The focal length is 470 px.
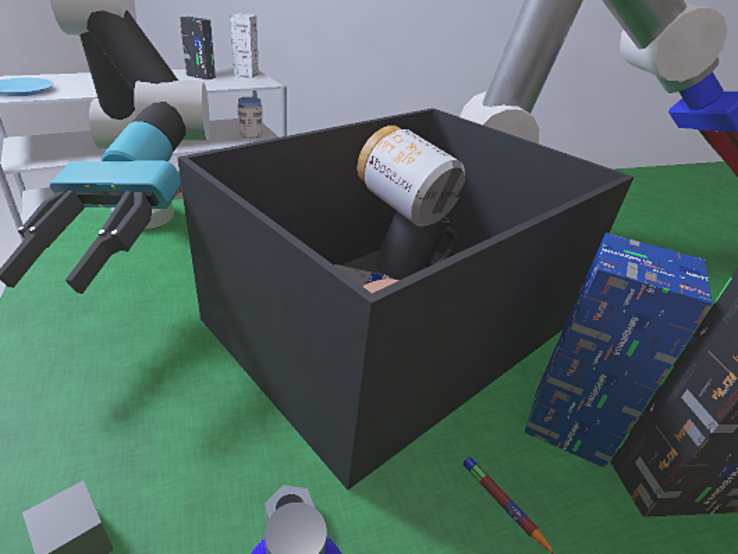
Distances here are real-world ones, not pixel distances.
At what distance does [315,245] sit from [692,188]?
97.0 centimetres

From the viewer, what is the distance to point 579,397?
1.505 feet

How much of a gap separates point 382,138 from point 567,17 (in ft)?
1.085

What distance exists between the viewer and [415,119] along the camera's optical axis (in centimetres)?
69.4

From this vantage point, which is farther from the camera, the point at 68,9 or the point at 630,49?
the point at 630,49

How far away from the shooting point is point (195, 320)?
603mm

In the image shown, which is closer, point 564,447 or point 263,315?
point 263,315

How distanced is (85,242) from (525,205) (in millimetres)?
665

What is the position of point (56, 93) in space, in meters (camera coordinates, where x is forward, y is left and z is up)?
(1.318, 0.900, 0.527)

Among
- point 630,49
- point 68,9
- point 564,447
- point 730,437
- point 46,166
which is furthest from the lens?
point 46,166

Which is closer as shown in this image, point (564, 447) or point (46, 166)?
point (564, 447)

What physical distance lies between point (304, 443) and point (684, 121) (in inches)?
32.83

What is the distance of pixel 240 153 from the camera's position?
0.523 meters

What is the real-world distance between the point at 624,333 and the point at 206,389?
16.31 inches

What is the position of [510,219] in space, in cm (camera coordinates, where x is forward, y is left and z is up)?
(67.5, -19.7, 8.1)

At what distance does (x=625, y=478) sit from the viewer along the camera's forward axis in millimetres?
469

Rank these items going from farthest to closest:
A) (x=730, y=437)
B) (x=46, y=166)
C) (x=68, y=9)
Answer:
1. (x=46, y=166)
2. (x=68, y=9)
3. (x=730, y=437)

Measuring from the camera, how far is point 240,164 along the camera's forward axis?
20.85 inches

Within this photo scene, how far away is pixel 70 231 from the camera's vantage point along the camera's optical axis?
29.48 inches

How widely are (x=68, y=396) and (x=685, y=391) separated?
1.921 feet

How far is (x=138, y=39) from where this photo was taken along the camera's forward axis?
588mm

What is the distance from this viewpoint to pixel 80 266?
1.396ft

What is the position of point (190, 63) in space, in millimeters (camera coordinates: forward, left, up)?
(1575, 606, 723)
